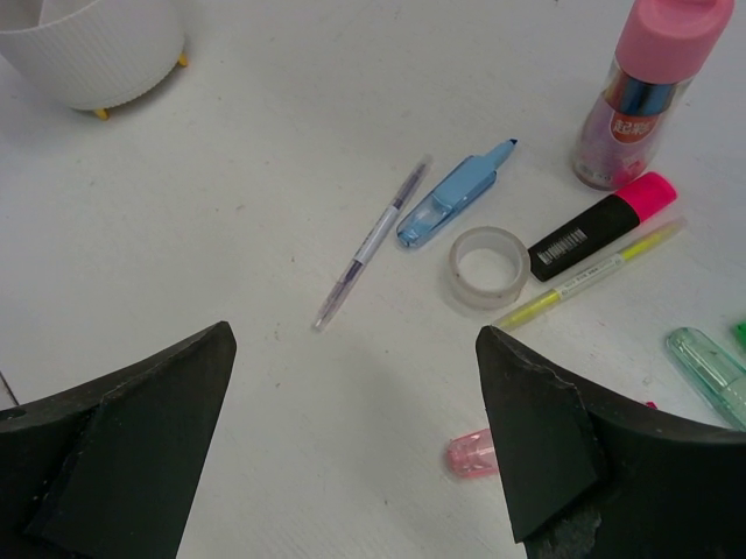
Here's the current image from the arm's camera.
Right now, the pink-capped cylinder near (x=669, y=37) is 20 centimetres from the gripper tips.
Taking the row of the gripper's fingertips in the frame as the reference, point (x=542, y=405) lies below it.
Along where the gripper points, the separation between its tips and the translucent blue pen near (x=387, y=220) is 16 centimetres.
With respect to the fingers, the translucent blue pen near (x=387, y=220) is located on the right.
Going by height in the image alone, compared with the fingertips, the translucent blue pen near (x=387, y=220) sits higher.
